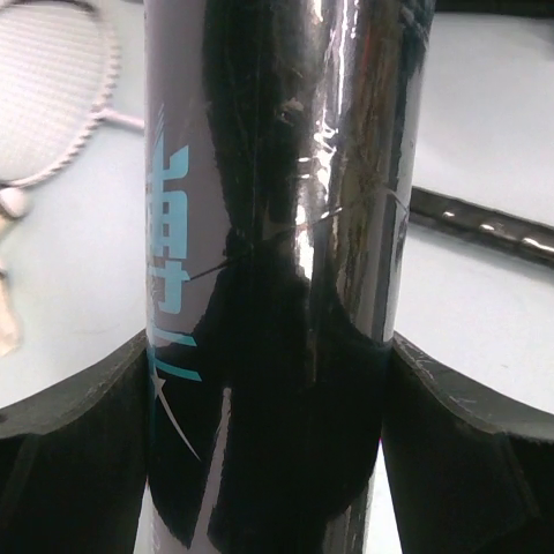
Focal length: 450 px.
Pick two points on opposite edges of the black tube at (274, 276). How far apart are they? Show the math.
True size ~ 5.9 cm
Endpoints: (149, 276), (398, 276)
Size in the image = 398 - 149 = 249 px
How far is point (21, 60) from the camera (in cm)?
44.6
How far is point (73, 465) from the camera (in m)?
0.076
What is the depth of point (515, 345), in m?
0.272
